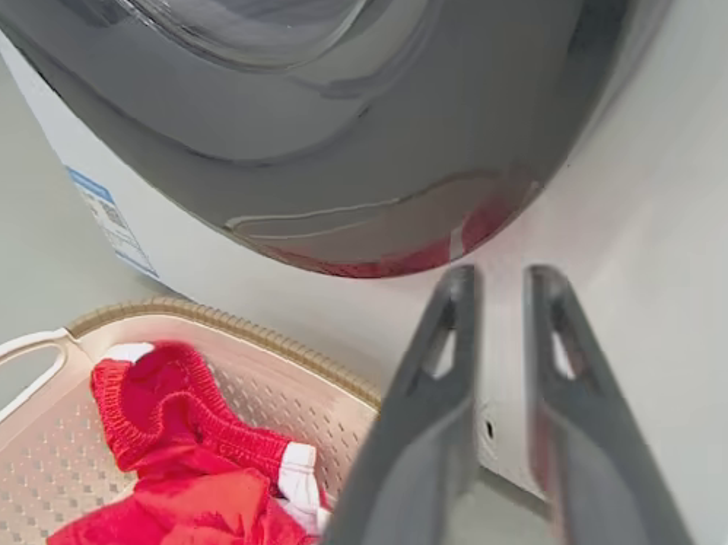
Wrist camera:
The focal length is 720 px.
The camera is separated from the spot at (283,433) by 47.0 cm.
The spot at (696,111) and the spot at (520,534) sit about 36.6 cm from each other.
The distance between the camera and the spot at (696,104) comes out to 19.4 cm.
